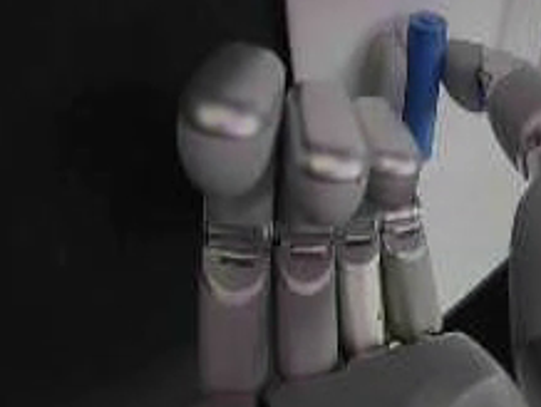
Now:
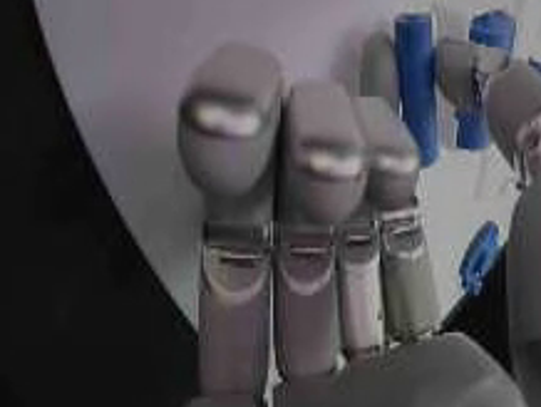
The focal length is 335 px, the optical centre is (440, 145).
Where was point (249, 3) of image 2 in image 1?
out of view
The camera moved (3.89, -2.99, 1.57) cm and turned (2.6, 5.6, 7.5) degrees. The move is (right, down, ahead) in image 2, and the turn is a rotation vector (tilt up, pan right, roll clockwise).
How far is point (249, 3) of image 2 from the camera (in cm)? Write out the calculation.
Match in image 1: out of view, so can't triangulate
Depth ≈ 9.2 cm
